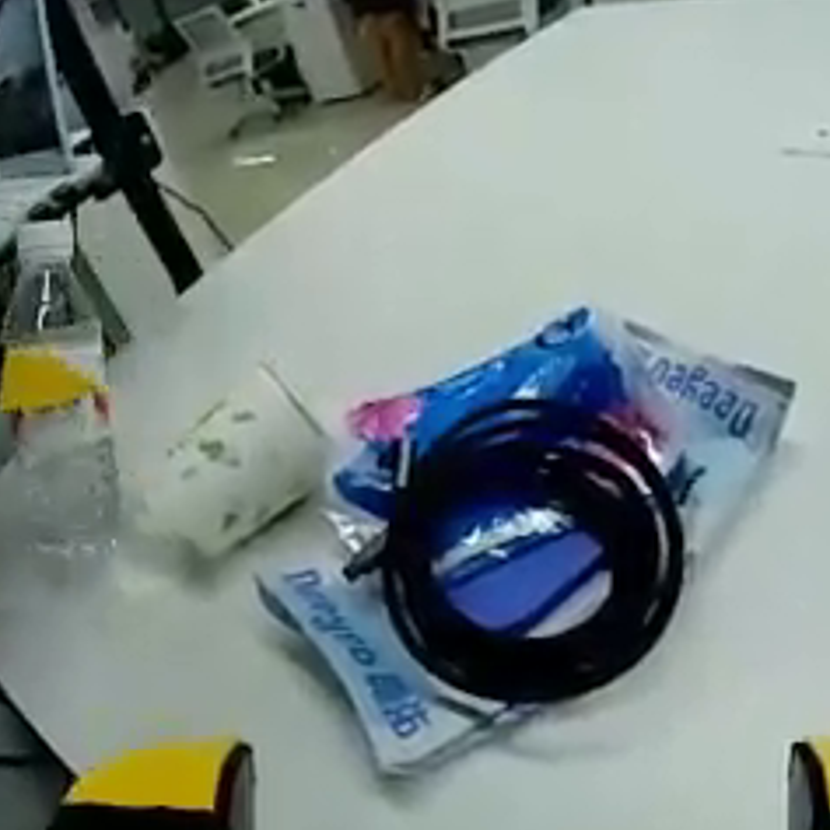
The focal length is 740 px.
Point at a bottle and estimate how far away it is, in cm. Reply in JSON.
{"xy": [64, 450], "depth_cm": 32.5}
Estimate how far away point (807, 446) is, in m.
0.294
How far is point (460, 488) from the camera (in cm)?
28.6
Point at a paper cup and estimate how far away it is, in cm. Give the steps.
Location: (243, 467)
Opposite edges: (193, 428), (273, 521)
Span in the image = √((273 - 193)² + (521 - 428)²) = 123 px
True span ≈ 5.7 cm
Depth = focal length · true span / span in the image = 740 · 5.7 / 123 = 34.3 cm
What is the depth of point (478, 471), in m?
0.287
